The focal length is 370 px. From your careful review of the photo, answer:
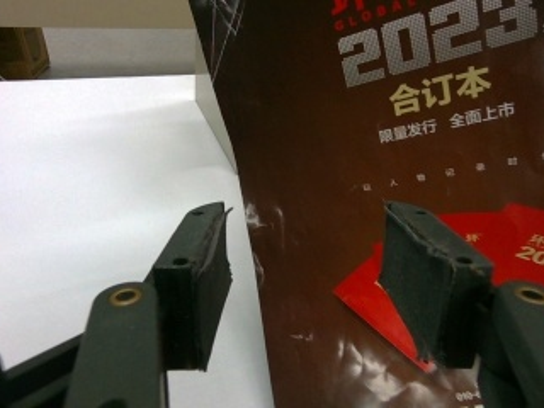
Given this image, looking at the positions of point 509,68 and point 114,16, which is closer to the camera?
point 509,68

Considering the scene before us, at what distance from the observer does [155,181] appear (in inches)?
11.71

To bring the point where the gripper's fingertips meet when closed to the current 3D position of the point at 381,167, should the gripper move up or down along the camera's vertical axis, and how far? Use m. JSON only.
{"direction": "up", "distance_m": 0.026}

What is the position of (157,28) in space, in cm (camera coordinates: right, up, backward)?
(-45.8, 70.3, -147.3)

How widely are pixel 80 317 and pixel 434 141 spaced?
0.21 meters

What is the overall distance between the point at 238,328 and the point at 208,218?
0.14 m

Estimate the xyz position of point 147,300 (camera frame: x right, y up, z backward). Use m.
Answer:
(-0.022, -0.017, -0.066)

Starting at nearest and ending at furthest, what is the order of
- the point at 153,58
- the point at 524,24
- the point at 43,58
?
the point at 524,24
the point at 43,58
the point at 153,58

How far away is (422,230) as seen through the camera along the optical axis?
0.281 feet

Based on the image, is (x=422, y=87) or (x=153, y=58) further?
(x=153, y=58)

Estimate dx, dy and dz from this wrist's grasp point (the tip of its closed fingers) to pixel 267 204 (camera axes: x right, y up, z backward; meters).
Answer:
(-0.013, 0.007, -0.080)

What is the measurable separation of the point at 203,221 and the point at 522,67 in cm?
16.0

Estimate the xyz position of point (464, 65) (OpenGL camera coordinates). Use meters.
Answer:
(0.088, 0.063, -0.166)

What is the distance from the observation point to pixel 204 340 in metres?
0.08

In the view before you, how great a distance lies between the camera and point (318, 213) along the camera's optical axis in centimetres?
19.1

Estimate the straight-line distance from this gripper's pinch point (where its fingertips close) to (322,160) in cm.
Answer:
8.2

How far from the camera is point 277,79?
0.18 meters

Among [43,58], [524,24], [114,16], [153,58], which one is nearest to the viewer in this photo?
[524,24]

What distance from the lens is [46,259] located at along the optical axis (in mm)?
229

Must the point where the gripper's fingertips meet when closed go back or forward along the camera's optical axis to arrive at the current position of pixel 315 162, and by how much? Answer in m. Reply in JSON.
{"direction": "forward", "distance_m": 0.076}

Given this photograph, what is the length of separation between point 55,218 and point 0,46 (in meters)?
1.73

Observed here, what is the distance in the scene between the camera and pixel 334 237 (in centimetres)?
19.0

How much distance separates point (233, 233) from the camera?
0.889 feet

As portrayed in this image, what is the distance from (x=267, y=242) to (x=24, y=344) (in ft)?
0.45

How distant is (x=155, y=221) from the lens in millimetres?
266

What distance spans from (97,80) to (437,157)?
1.212 feet

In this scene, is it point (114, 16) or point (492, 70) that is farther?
point (114, 16)
